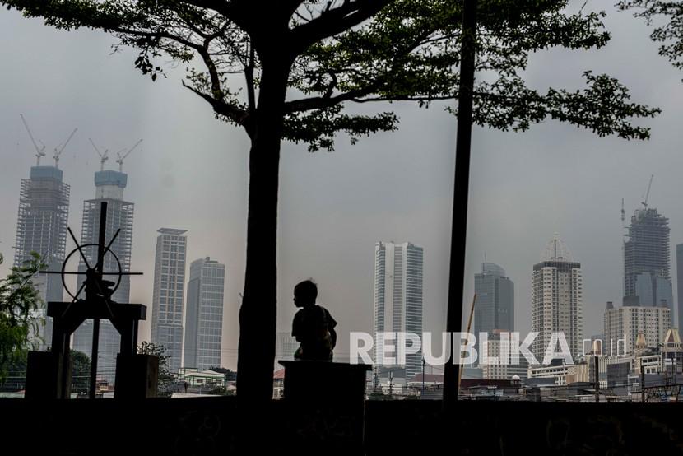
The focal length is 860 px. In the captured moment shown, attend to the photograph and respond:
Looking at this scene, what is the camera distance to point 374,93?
1012 centimetres

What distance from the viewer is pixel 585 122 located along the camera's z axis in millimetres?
9773

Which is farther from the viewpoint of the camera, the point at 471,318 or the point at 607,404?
the point at 471,318

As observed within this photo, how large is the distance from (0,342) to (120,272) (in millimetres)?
18991

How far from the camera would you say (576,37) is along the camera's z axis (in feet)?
34.1

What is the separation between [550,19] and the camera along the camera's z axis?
33.6 ft

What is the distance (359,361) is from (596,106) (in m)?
5.18

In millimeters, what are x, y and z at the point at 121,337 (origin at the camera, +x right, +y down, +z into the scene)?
(-2328, 1162, 9125)

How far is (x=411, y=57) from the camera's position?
34.1 feet

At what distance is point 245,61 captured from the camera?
1098cm

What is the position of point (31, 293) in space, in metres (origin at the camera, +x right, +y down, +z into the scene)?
(-10.29, 2.17, 28.66)

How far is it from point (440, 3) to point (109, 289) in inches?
208

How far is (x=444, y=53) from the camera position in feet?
33.7

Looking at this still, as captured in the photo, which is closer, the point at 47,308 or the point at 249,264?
the point at 249,264

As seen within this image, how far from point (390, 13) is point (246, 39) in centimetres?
199

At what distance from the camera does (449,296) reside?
5.33 meters

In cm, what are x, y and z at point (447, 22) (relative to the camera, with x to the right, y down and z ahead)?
(128, -249, 1046)

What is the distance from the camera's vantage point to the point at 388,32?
1078 centimetres

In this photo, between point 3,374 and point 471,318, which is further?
point 3,374

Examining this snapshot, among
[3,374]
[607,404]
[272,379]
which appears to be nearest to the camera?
[607,404]

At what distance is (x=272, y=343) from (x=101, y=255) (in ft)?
9.02

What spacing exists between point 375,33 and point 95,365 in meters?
5.22

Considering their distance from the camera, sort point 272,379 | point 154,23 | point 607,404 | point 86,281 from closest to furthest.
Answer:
point 607,404 < point 272,379 < point 86,281 < point 154,23
